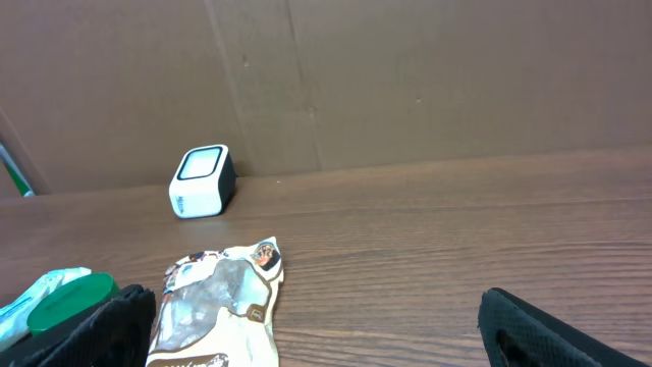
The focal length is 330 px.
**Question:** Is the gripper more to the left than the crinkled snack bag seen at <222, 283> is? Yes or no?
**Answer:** No

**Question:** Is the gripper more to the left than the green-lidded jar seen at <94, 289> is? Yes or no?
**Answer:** No

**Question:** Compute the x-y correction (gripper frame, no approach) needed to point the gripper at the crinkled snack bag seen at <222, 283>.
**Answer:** It's 0.109 m left and 0.174 m down.

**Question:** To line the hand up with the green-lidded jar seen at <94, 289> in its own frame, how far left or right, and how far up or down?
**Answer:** Go 0.206 m left and 0.137 m down.

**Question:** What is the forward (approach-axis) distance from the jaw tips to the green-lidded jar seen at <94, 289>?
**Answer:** Approximately 0.153 m.

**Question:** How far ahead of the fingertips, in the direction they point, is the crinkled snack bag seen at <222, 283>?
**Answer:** Something like 0.203 m.

